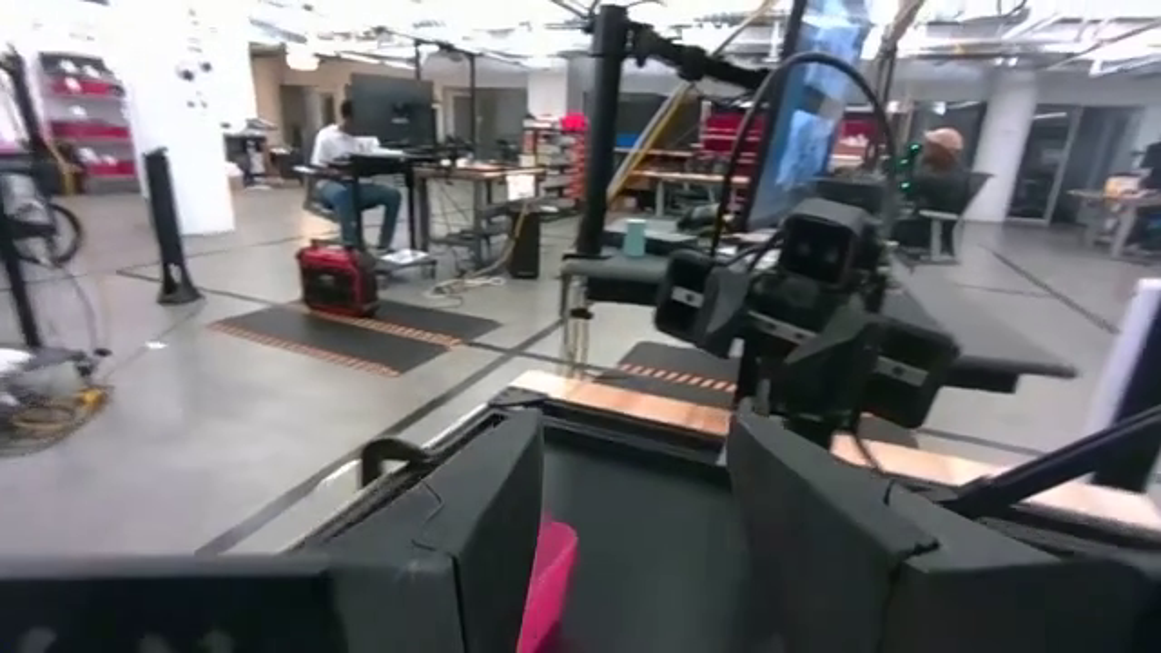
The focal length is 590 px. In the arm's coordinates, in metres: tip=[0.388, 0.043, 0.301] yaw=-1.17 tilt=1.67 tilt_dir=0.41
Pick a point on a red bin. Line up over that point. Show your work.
Red bin: at (546, 581)
Spot straight below the gripper: below the image
Error right in the image ~ -0.020 m
Error up in the image ~ 0.243 m
Image right, in the arm's axes = (cos(yaw), sin(yaw)) = (cos(-1.17), sin(-1.17)) = (0.390, -0.921)
Image up, in the arm's axes = (-sin(yaw), cos(yaw)) = (0.921, 0.390)
Move = error right * image right + error up * image up = -0.020 * (0.390, -0.921) + 0.243 * (0.921, 0.390) = (0.216, 0.113) m
New position = tip + move = (0.388, 0.043) + (0.216, 0.113) = (0.604, 0.156) m
Distance to move = sqrt(0.216**2 + 0.113**2) = 0.244 m
Already lined up (within 0.02 m)? 0.244 >= 0.02, so no
